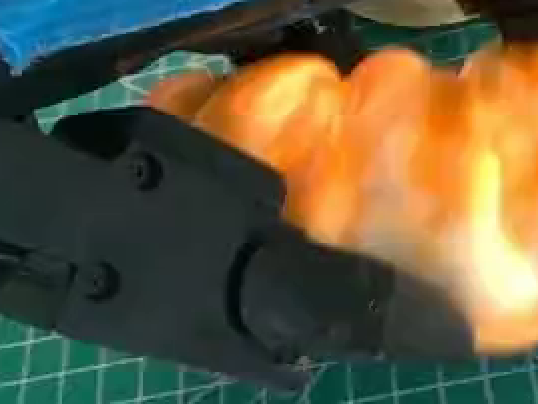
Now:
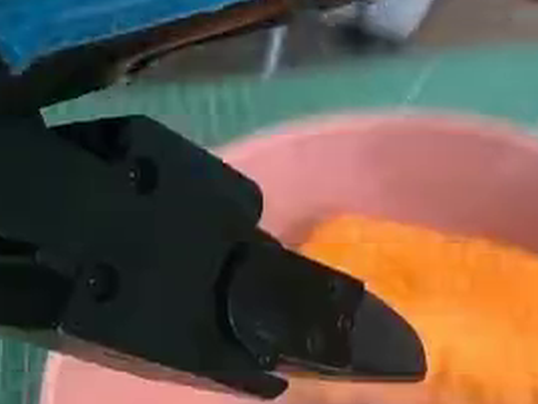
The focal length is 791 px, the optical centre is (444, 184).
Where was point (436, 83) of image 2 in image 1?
out of view
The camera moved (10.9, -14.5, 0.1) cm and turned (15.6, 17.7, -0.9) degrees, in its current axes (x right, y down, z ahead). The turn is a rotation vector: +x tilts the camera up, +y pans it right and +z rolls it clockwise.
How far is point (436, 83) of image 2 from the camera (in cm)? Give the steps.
In image 1: out of view, so can't triangulate
Depth ≈ 46.7 cm
